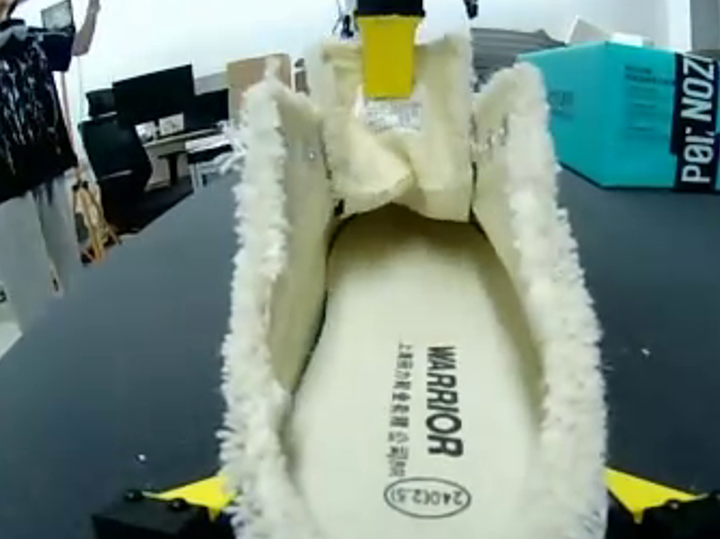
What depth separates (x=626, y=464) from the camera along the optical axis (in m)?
0.107

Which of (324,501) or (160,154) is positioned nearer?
(324,501)

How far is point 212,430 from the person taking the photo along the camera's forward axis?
0.147 metres

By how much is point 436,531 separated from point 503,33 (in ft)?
10.802

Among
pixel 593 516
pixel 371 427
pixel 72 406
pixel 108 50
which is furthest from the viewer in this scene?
pixel 108 50

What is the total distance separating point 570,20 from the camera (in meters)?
2.804

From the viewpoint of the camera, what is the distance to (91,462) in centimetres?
13.3

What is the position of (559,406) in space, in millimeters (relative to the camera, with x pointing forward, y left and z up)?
(68, -33, -23)

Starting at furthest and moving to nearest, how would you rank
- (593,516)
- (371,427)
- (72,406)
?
(72,406) > (371,427) > (593,516)

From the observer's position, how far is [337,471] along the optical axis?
0.084 m

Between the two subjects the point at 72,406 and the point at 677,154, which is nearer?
the point at 72,406

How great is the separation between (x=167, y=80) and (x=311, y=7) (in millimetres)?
1105

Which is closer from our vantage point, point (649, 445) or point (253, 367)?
point (253, 367)

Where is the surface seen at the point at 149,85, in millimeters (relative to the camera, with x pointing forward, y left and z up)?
(2665, 1454, 1250)

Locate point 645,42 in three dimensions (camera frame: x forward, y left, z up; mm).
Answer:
(2677, -2123, 1831)

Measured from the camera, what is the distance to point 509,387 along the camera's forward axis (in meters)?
0.106

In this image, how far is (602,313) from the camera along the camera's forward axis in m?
0.186

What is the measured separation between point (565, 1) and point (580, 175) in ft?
10.764

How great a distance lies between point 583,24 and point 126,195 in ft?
10.744

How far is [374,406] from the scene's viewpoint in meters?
0.103

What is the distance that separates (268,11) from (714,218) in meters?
3.249

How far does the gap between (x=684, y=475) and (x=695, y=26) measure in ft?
13.445

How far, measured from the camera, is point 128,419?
0.155 metres
